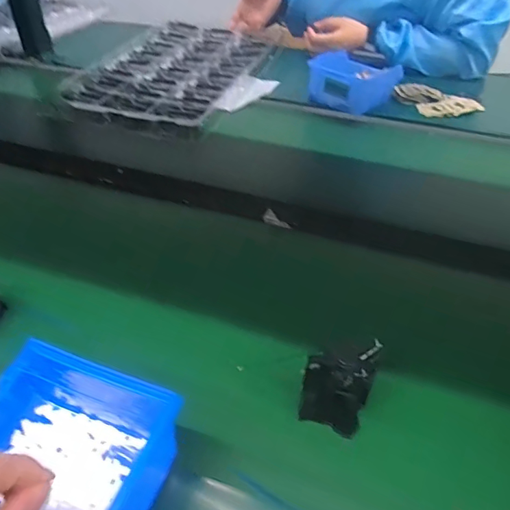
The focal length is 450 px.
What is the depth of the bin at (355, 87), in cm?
78.8
